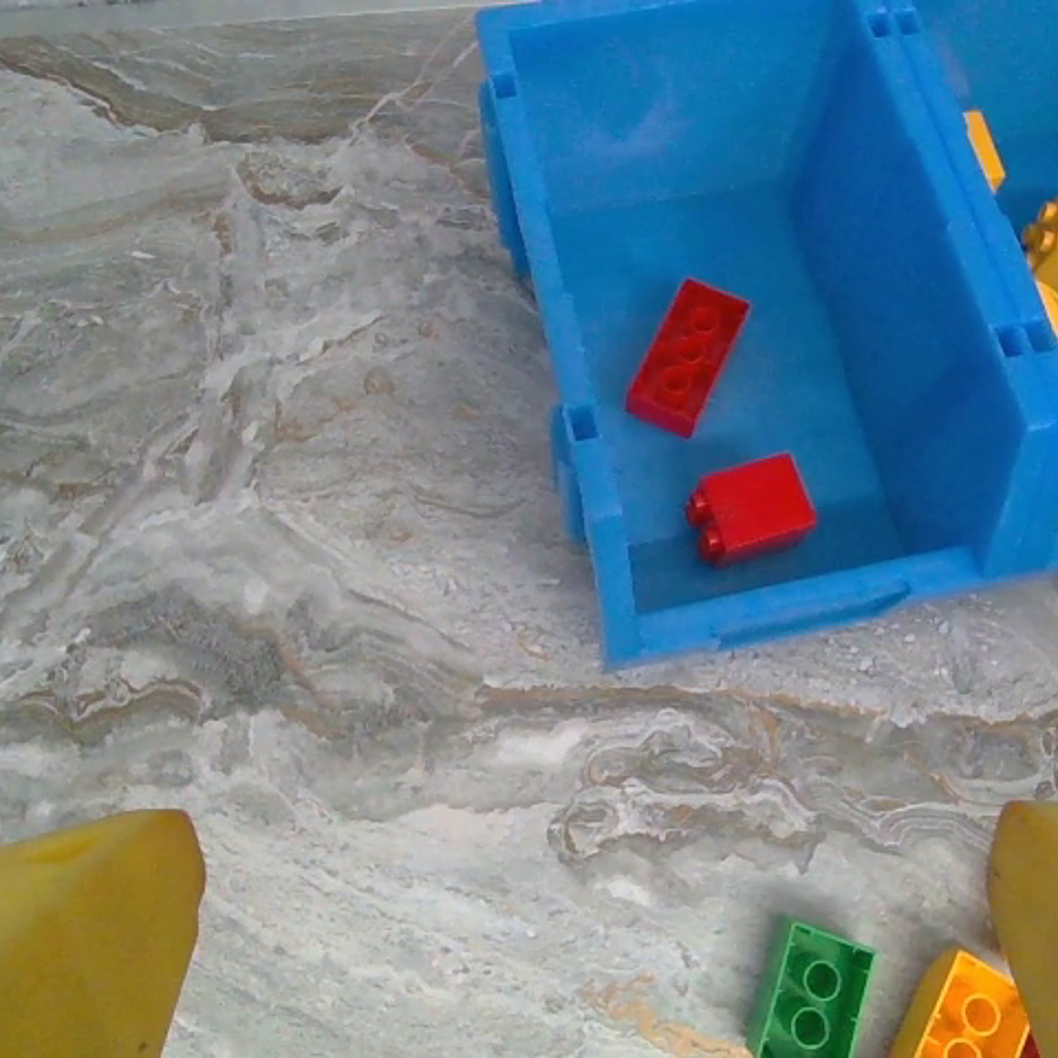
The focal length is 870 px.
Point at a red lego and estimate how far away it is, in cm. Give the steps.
Location: (673, 384)
Endpoints: (655, 425), (717, 288)
Size in the image = √((717 − 655)² + (425 − 288)²) = 150 px
Actual size ≈ 6.9 cm
Distance = focal length × actual size / size in the image = 870 × 6.9 / 150 = 40.0 cm
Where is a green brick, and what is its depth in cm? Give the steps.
Location: (816, 979)
Endpoints: (760, 985), (861, 1007)
Size in the image = √((861 − 760)² + (1007 − 985)²) = 103 px
Actual size ≈ 3.5 cm
Distance = focal length × actual size / size in the image = 870 × 3.5 / 103 = 29.6 cm
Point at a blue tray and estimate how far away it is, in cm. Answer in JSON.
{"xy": [761, 148], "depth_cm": 40.0}
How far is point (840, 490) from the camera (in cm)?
37.8
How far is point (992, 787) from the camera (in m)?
0.345
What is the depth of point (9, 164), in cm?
43.0
